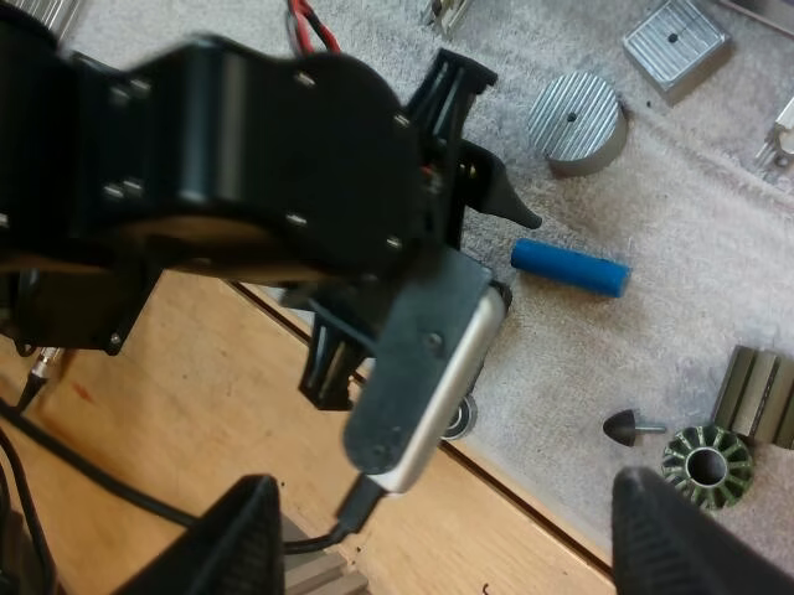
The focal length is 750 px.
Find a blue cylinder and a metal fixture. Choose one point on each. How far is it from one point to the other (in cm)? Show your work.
Blue cylinder: pixel (599, 275), depth ≈ 41.2 cm
Metal fixture: pixel (707, 464), depth ≈ 36.1 cm
Offset in the image plane ≈ 9.9 cm
Depth offset = 41.2 − 36.1 = 5.1 cm
Total distance = √(offset in the image plane² + depth offset²) = √(9.9² + 5.1²) = 11.1 cm
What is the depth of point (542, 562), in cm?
42.5
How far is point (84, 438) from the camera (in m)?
0.588
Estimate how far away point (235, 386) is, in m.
0.530
